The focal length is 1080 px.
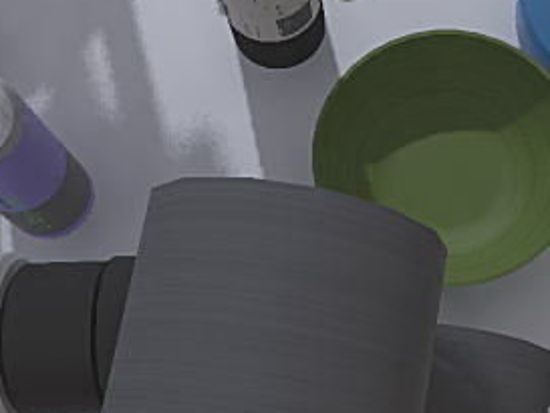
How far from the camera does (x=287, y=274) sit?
1.003 ft

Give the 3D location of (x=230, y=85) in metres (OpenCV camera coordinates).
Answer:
(-0.027, -0.076, 0.695)

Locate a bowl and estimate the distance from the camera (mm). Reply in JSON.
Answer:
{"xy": [456, 148], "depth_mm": 662}

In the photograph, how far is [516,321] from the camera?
0.631 metres

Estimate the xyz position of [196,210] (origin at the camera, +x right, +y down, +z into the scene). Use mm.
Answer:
(-23, 1, 321)

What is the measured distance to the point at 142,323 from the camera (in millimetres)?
322

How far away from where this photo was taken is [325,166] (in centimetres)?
63.7

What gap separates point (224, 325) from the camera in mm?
303

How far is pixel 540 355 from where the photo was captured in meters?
0.488

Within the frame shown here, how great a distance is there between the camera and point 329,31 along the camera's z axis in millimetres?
699

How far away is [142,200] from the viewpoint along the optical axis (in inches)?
26.75
